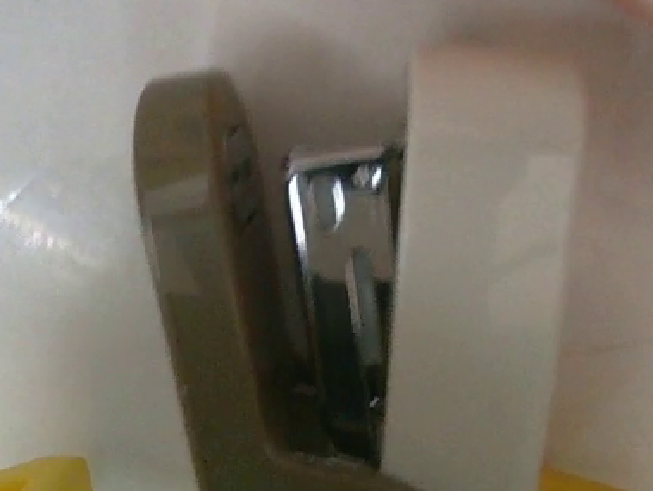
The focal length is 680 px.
**Question:** Find the depth of point <245, 224>.
(A) 7.2 cm
(B) 4.6 cm
**Answer:** A

**Question:** Which one is farther, camera-wise: point <35, 261> or point <197, 114>?
(A) point <35, 261>
(B) point <197, 114>
**Answer:** A

**Question:** i need the depth for the stapler at pixel <231, 405>
(A) 3.2 cm
(B) 0.8 cm
(C) 1.6 cm
(D) 6.6 cm
**Answer:** D

**Question:** Camera distance of point <266, 409>?
(A) 6.8 cm
(B) 11.5 cm
**Answer:** A

**Question:** Find out if point <378, 223> is farther than 15 cm from the camera
(A) No
(B) Yes
**Answer:** A

**Question:** Estimate, in the real 3D scene, the distance from point <35, 261> to the stapler at pixel <231, 405>.
(A) 4.1 cm
(B) 7.7 cm
(C) 2.2 cm
(D) 14.4 cm
**Answer:** A

**Question:** Point <230, 138> is how far from the camera?
(A) 4.1 cm
(B) 12.1 cm
(C) 7.0 cm
**Answer:** C

**Question:** how far away is point <200, 118> from the camera in this shot
(A) 3.3 cm
(B) 6.5 cm
**Answer:** B

